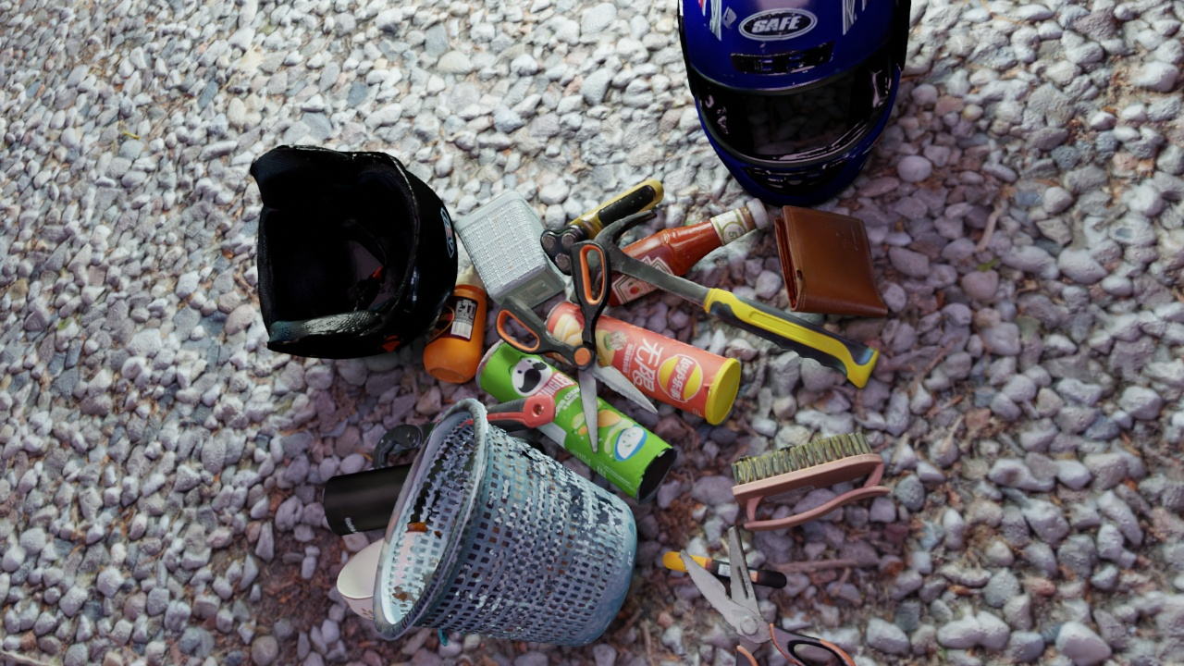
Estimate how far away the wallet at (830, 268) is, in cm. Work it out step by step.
Edge pixels: (784, 207), (885, 316)
Physical span across the view ≈ 15.5 cm
Span in the image = √((885 - 784)² + (316 - 207)²) = 149 px
Focal length ≈ 850 px
Depth = focal length × physical span / span in the image = 850 × 15.5 / 149 = 88.4 cm
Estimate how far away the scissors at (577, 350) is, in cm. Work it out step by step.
Edge pixels: (499, 307), (598, 444)
Physical span across the view ≈ 17.9 cm
Span in the image = √((598 - 499)² + (444 - 307)²) = 169 px
Depth = focal length × physical span / span in the image = 850 × 17.9 / 169 = 90.0 cm
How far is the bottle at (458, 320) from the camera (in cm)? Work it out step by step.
Edge pixels: (476, 271), (429, 374)
Physical span across the view ≈ 13.7 cm
Span in the image = √((476 - 429)² + (374 - 271)²) = 113 px
Depth = focal length × physical span / span in the image = 850 × 13.7 / 113 = 103.1 cm
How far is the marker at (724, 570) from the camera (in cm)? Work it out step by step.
Edge pixels: (661, 558), (786, 581)
Physical span across the view ≈ 12.8 cm
Span in the image = √((786 - 661)² + (581 - 558)²) = 127 px
Depth = focal length × physical span / span in the image = 850 × 12.8 / 127 = 85.7 cm
